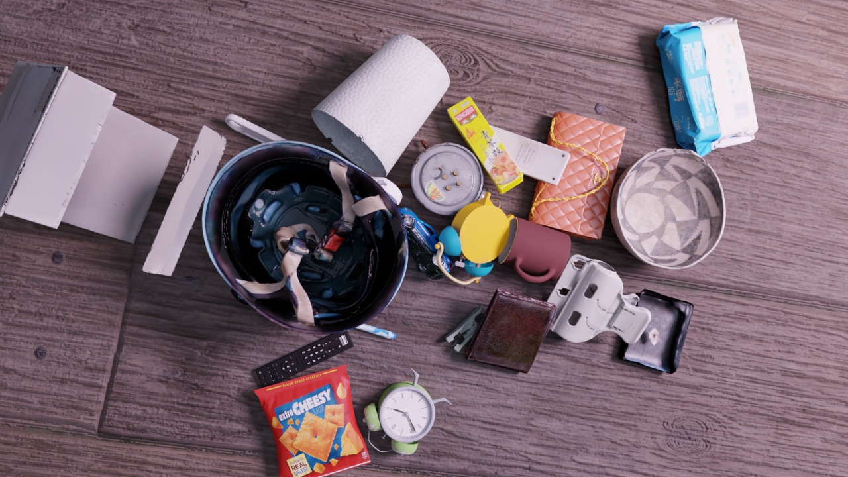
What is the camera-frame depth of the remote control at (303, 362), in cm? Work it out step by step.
Edge pixels: (257, 380), (349, 337)
Physical span across the view ≈ 14.7 cm
Apparent span = √((349 - 257)² + (380 - 337)²) = 102 px
Focal length ≈ 610 px
Distance = focal length · physical span / apparent span = 610 · 14.7 / 102 = 87.9 cm
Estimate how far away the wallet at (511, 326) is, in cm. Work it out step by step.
Edge pixels: (527, 296), (495, 366)
Physical span across the view ≈ 11.1 cm
Apparent span = √((527 - 495)² + (366 - 296)²) = 77 px
Distance = focal length · physical span / apparent span = 610 · 11.1 / 77 = 87.9 cm
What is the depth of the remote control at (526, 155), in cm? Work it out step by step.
Edge pixels: (491, 127), (570, 155)
Physical span across the view ≈ 12.4 cm
Apparent span = √((570 - 491)² + (155 - 127)²) = 84 px
Distance = focal length · physical span / apparent span = 610 · 12.4 / 84 = 90.0 cm
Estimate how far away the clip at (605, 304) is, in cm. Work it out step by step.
Edge pixels: (556, 317), (651, 317)
Physical span across the view ≈ 14.0 cm
Apparent span = 651 - 556 = 95 px
Distance = focal length · physical span / apparent span = 610 · 14.0 / 95 = 89.9 cm
